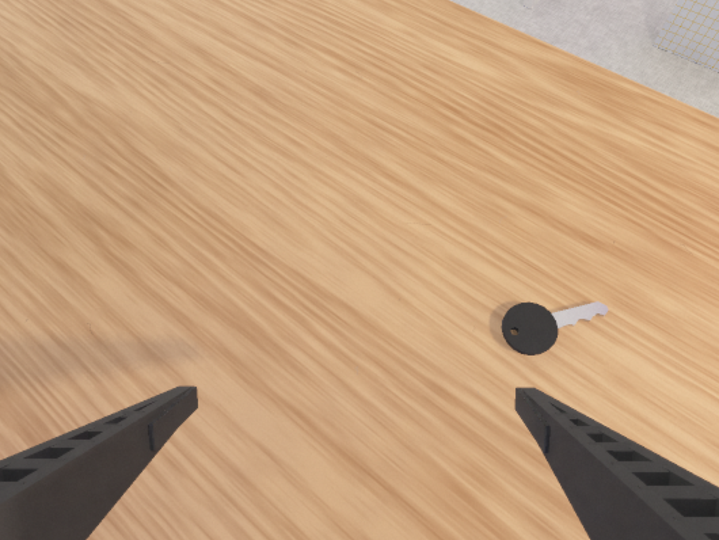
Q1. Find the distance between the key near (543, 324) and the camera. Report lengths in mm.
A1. approximately 202 mm

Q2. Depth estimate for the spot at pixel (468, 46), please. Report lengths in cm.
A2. approximately 29.3 cm

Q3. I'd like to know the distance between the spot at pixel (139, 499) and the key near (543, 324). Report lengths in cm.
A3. approximately 20.0 cm

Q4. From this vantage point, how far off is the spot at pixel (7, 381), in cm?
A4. approximately 22.1 cm

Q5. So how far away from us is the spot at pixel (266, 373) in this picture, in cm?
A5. approximately 20.9 cm

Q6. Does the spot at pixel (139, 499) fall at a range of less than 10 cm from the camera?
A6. no

